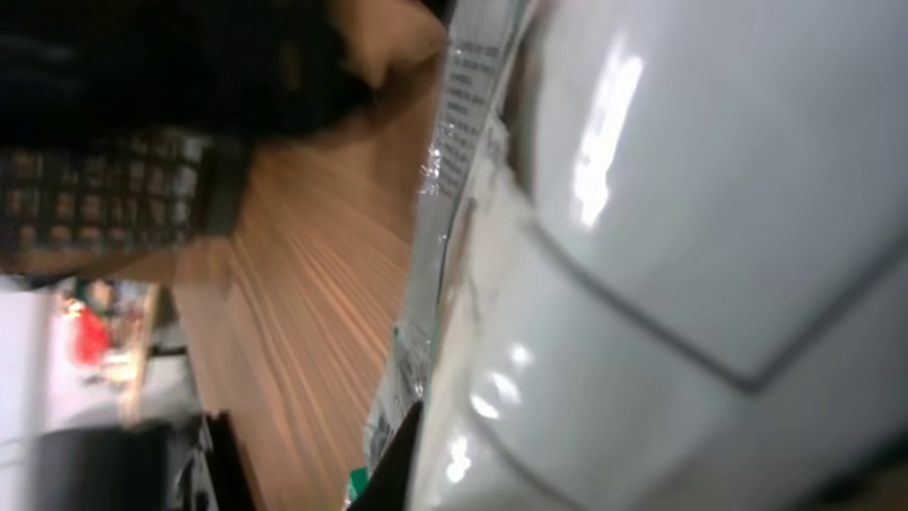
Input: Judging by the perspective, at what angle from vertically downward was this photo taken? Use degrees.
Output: Roughly 51°
